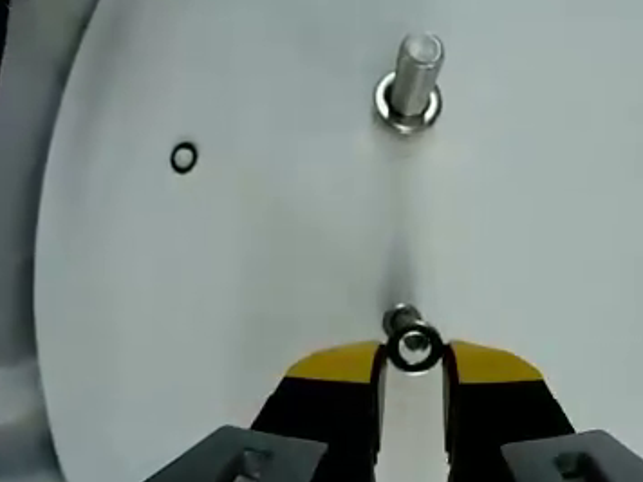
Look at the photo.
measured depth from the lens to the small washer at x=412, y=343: 13.2 centimeters
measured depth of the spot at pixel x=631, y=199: 18.1 centimeters
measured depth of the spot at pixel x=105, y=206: 21.4 centimeters
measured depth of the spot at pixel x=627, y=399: 17.1 centimeters
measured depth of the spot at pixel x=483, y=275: 18.9 centimeters
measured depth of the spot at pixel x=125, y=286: 20.9 centimeters
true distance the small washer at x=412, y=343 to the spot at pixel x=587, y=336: 12.8 centimeters
